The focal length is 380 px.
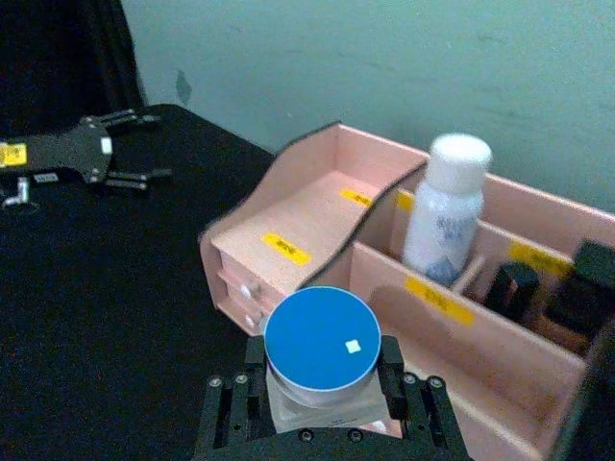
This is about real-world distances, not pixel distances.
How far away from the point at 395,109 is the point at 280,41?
0.679ft

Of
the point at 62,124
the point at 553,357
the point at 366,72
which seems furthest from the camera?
the point at 62,124

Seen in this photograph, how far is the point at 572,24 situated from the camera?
287mm

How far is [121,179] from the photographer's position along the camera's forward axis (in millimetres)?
350

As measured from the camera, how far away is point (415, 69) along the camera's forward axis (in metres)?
0.40

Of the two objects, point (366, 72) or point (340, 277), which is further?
point (366, 72)

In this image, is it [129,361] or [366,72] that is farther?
[366,72]

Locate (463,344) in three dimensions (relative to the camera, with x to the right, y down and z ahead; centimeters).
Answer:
(10.8, 7.8, 25.7)

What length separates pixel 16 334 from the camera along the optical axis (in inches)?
14.14

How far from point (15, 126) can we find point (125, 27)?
319mm

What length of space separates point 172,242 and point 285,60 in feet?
0.98

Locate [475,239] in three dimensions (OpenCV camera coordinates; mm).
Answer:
(128, 7, 283)

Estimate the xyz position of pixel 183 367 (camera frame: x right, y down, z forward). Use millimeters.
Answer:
(-106, 119, 326)

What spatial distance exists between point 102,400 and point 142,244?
0.20 metres

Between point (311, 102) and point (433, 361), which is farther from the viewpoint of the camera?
point (311, 102)

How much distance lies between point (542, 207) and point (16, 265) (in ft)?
1.78

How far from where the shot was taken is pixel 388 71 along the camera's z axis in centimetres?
42.1

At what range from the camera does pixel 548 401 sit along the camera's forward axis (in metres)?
0.23

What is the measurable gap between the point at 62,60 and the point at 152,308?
707 millimetres

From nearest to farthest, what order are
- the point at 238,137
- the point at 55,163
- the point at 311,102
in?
the point at 55,163 → the point at 311,102 → the point at 238,137

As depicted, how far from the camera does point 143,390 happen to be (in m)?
0.31

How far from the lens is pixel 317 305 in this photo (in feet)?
0.50

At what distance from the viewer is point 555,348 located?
0.702 feet
